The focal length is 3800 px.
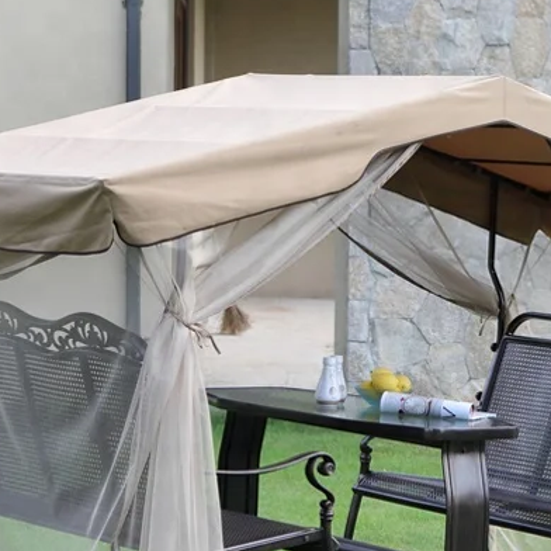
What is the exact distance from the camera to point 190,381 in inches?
408

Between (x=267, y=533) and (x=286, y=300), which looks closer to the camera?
(x=267, y=533)

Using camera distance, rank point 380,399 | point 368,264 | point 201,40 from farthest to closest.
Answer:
1. point 201,40
2. point 368,264
3. point 380,399

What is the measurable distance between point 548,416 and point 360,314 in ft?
28.6

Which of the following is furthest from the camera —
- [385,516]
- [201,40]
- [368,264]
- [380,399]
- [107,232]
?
[201,40]

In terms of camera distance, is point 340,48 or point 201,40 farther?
point 201,40

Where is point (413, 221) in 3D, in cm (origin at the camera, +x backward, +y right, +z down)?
(-1503, 55, -21)

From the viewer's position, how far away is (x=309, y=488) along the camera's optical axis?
19.4 m

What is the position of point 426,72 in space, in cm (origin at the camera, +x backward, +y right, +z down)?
(-2229, 89, -119)

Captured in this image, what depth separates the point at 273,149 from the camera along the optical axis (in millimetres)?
10830

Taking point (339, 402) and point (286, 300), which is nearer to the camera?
point (339, 402)

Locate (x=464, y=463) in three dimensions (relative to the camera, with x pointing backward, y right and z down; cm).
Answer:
(-1154, 57, 57)

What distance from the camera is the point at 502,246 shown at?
21.0 metres

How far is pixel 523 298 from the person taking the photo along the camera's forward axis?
71.2 feet

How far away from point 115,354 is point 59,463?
508mm

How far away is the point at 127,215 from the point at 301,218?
1.23 m

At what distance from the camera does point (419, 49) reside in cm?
2232

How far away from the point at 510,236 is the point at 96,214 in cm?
494

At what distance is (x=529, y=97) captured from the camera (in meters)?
11.8

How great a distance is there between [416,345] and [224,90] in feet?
32.6

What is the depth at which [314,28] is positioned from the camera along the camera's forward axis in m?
39.5

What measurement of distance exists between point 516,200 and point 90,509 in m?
4.15

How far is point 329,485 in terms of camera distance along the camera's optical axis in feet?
63.9
